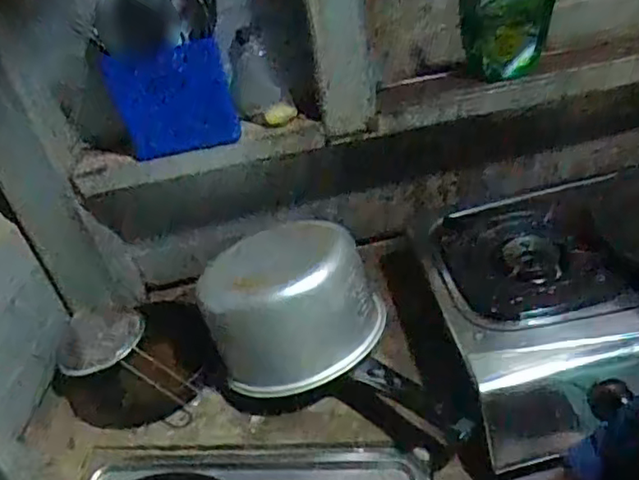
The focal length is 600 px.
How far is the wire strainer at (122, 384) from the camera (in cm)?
79.0
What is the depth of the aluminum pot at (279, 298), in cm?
77.9
